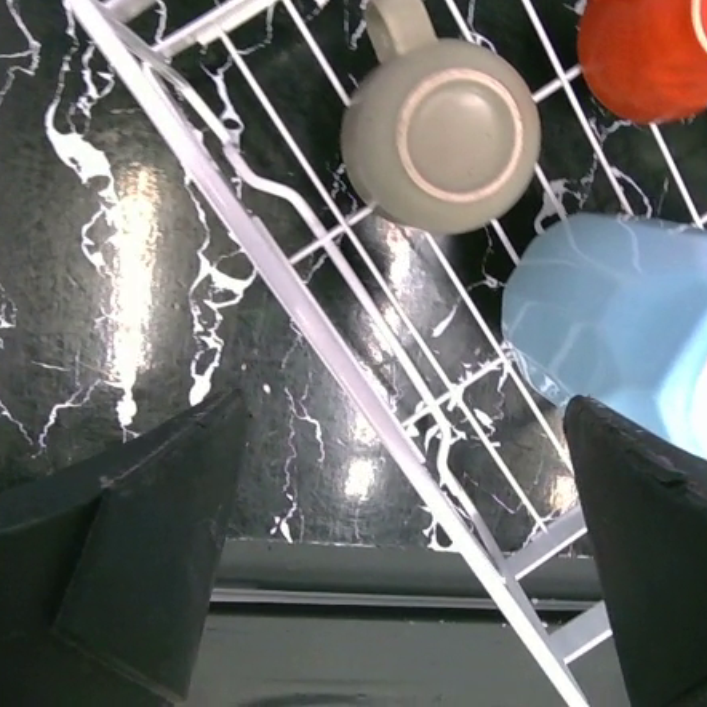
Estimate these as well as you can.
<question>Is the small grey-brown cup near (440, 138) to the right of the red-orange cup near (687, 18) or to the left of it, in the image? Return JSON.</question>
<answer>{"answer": "left"}</answer>
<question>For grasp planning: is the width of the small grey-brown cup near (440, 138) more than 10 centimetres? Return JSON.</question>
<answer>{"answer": false}</answer>
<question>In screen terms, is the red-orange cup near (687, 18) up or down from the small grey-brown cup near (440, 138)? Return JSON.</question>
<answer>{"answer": "up"}</answer>
